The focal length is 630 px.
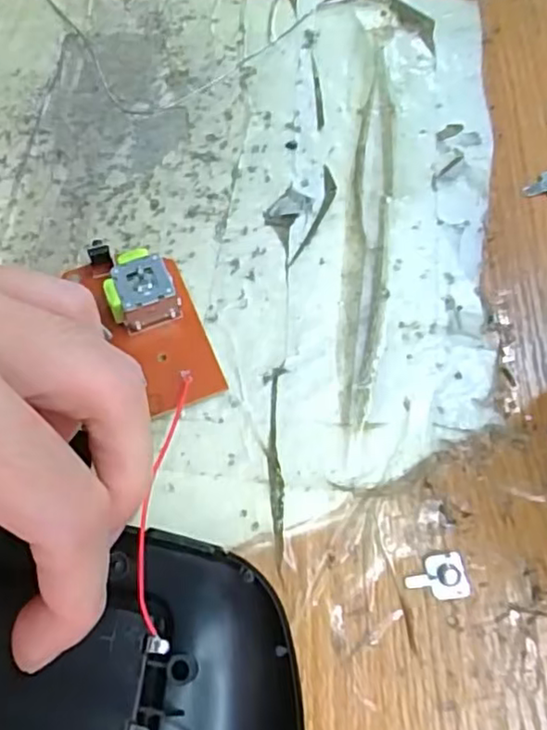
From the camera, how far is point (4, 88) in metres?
0.226

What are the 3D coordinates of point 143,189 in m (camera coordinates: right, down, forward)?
(-0.045, -0.060, 0.208)

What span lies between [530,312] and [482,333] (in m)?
0.018

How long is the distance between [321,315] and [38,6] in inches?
7.23

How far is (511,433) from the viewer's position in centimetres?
17.8

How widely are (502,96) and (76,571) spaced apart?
20.8cm

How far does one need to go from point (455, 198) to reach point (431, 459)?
8.6 cm

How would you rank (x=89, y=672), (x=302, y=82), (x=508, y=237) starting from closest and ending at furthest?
(x=89, y=672)
(x=508, y=237)
(x=302, y=82)

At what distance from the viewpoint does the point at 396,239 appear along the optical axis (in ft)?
0.659

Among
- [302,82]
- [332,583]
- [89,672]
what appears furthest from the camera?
[302,82]

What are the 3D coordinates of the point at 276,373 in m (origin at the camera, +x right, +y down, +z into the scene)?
(0.000, 0.002, 0.182)

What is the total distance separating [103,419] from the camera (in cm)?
12.6

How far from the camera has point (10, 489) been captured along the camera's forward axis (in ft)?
0.356

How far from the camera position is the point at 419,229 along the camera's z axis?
0.202 metres

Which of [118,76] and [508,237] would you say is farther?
[118,76]

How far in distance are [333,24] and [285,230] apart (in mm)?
97

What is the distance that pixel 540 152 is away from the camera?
217 millimetres

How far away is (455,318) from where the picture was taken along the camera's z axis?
190 millimetres

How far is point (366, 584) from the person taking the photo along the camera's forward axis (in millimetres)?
162

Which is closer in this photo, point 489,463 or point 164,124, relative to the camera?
point 489,463

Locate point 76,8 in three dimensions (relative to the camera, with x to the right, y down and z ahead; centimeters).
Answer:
(-8.1, -14.7, 24.3)

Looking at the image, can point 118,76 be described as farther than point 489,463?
Yes
